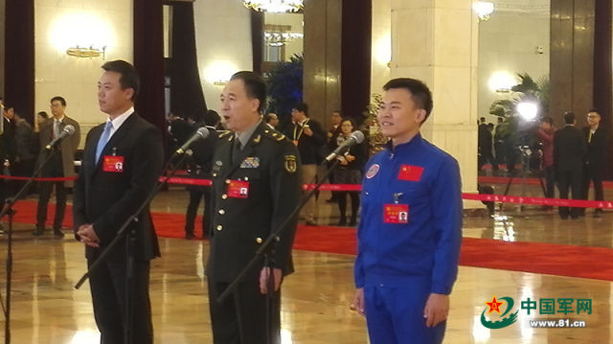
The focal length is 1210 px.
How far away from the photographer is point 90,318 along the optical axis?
8742 mm

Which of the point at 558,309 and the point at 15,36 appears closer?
the point at 558,309

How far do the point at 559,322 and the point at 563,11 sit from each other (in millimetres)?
18828

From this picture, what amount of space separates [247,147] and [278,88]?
2396 centimetres

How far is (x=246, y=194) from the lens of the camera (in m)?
5.55

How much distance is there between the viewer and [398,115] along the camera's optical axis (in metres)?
4.78

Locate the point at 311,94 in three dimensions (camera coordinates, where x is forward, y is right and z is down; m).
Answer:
(24.73, 0.11, -1.58)

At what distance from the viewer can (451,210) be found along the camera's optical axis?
466 cm

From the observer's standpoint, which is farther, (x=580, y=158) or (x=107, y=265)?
(x=580, y=158)

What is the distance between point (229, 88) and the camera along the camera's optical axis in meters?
5.60

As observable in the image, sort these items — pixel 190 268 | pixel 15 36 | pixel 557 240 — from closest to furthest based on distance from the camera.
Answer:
pixel 190 268, pixel 557 240, pixel 15 36

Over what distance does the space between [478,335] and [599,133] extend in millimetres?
12184

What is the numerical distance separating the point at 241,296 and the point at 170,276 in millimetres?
5765

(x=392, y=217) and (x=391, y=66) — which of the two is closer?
(x=392, y=217)

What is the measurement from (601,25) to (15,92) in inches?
505

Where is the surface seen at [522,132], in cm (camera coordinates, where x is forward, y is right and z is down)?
(2780, 494, -90)

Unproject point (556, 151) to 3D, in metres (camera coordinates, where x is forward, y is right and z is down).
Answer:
(19.02, 3.92, -0.31)

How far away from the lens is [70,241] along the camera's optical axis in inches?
570

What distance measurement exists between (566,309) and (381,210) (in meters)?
4.90

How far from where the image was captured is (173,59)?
32375 millimetres

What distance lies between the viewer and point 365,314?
482 cm

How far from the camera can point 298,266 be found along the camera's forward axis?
39.2 ft

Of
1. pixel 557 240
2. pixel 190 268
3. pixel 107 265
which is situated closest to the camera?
pixel 107 265
